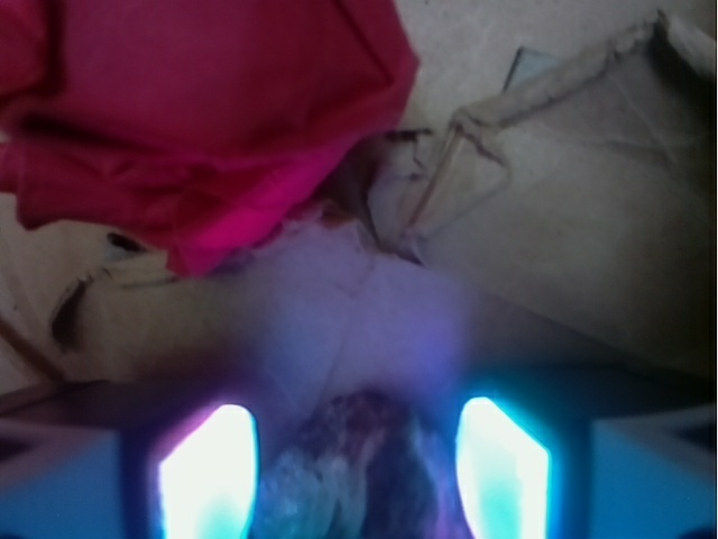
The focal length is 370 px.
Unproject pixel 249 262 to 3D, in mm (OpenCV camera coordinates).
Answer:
(-17, -2, 69)

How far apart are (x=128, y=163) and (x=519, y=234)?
57 millimetres

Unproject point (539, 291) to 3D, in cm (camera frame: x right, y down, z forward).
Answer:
(3.4, 0.3, 6.3)

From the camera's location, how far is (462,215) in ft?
0.20

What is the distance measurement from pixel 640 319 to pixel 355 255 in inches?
2.00

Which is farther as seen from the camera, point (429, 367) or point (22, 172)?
point (429, 367)

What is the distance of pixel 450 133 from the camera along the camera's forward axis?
0.193ft

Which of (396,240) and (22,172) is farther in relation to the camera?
(396,240)

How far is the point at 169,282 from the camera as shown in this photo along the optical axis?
0.07m

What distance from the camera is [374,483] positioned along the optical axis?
64mm

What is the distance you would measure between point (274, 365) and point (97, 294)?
0.131ft

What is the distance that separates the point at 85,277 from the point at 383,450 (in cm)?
6.8

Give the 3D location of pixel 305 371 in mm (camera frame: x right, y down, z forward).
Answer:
(-7, 19, 73)

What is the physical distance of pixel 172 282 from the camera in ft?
0.23

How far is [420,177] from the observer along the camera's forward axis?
0.06 metres

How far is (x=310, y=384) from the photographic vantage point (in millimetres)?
73

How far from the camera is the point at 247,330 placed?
7.2 cm

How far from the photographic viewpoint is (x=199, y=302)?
72 millimetres
